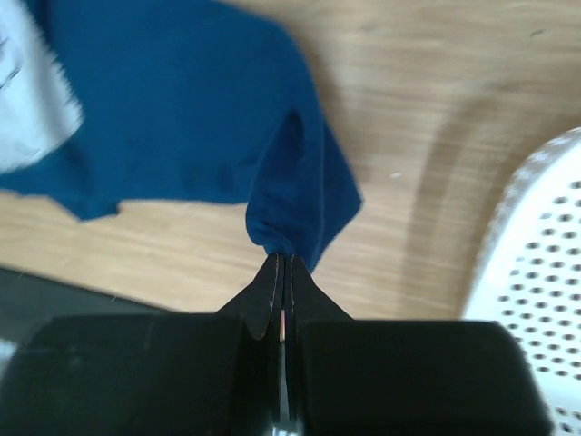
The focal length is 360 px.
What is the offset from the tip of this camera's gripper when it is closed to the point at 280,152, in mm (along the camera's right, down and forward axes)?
(-4, -56, 57)

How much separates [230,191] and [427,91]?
14.5cm

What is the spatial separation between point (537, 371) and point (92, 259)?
380 millimetres

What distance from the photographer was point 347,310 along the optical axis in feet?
0.927

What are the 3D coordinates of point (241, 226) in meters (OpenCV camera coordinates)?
(-0.039, 0.007, 0.276)

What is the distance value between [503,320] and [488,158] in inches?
4.59

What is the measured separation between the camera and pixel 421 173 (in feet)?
0.755

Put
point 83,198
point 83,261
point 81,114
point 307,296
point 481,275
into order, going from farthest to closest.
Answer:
point 83,261, point 83,198, point 81,114, point 481,275, point 307,296

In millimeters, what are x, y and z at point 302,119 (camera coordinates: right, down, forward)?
(7, -60, 216)

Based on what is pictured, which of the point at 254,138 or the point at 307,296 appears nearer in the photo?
the point at 307,296

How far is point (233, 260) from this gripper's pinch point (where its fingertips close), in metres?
0.149

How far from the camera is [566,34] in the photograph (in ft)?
0.611

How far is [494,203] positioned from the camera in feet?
0.743

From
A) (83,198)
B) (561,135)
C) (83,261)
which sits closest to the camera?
(561,135)

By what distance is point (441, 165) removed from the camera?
225mm

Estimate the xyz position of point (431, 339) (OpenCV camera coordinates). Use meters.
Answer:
(0.013, 0.011, 0.033)

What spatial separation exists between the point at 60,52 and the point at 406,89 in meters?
0.226

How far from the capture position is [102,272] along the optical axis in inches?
13.01

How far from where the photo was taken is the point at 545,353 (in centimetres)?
25.1

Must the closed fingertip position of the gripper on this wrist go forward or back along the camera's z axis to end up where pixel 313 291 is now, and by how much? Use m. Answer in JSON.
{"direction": "back", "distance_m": 0.051}

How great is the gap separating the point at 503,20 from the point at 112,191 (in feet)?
0.910

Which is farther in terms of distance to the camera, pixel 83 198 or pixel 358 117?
pixel 83 198

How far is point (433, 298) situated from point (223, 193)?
0.172m

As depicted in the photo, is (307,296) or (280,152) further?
(280,152)

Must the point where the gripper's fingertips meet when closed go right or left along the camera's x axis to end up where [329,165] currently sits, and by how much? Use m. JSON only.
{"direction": "right", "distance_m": 0.026}

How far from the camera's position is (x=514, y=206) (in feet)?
0.634

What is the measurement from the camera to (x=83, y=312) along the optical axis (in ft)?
1.144
